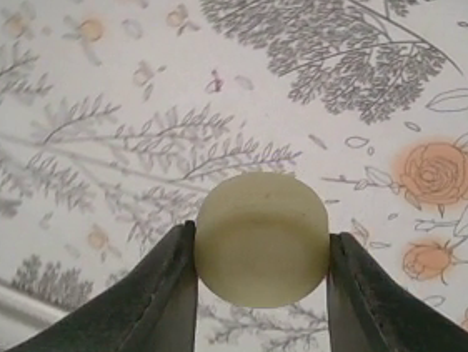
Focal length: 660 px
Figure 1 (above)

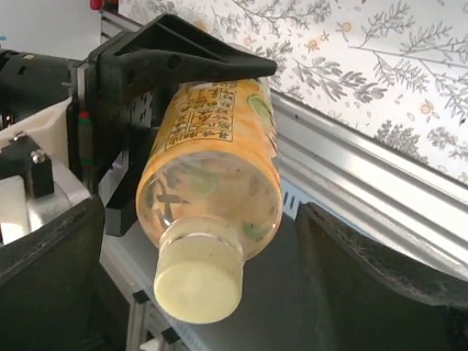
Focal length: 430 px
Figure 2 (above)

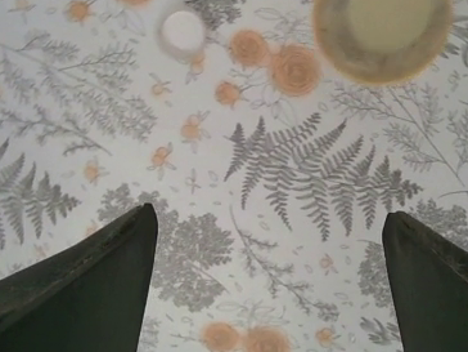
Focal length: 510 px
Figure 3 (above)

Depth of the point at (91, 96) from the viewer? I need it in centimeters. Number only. 42.8
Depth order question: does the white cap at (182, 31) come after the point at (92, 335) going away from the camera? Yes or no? yes
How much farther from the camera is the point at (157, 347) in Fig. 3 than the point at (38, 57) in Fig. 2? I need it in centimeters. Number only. 22.9
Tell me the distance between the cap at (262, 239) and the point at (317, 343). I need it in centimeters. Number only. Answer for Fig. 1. 17.6
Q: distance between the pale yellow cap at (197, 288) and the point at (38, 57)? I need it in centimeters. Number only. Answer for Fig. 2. 17.2
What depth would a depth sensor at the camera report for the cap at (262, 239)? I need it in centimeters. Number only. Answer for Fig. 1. 13.7
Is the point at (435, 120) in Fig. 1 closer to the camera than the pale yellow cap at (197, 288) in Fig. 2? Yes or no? no
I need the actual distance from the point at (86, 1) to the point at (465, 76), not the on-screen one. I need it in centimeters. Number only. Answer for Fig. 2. 64.4
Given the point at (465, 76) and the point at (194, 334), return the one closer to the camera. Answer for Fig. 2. point at (465, 76)
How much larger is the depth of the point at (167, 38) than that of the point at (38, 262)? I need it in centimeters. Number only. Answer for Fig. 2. 15.7
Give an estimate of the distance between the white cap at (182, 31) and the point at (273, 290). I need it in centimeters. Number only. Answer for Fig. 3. 22.7
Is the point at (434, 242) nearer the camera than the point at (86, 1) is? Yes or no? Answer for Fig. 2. yes
